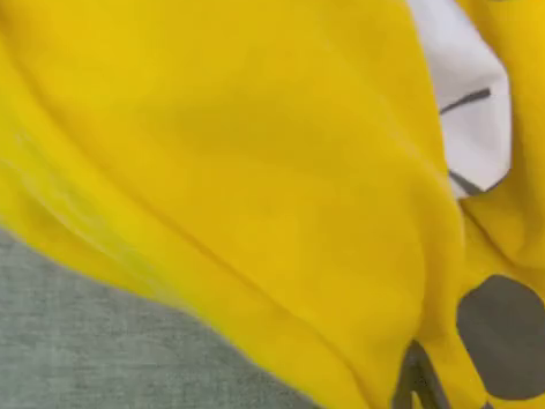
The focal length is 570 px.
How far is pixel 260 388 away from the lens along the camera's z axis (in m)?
0.13

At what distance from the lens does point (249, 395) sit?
0.13m

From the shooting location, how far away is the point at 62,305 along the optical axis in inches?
5.02

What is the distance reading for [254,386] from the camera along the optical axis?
0.13m

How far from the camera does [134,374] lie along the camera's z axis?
4.93 inches

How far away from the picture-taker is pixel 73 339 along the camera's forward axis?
12.6 centimetres

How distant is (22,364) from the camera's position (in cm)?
12.2
